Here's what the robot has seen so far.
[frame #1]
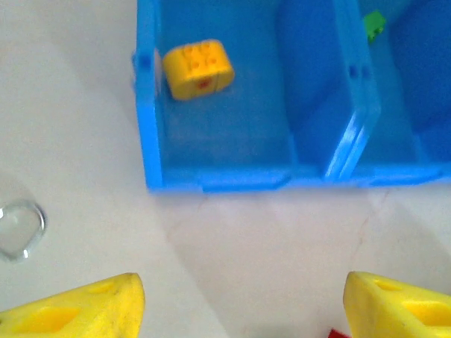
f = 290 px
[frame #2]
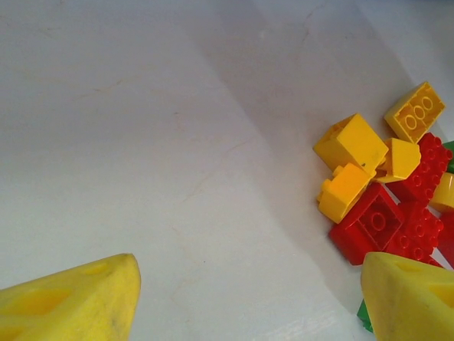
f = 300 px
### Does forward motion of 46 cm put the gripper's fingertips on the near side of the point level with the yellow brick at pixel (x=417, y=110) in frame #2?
no

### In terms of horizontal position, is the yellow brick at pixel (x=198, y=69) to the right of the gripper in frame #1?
no

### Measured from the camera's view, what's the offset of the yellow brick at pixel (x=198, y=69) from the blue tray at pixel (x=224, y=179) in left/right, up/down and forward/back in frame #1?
left 2.5 cm, up 9.7 cm, forward 3.1 cm

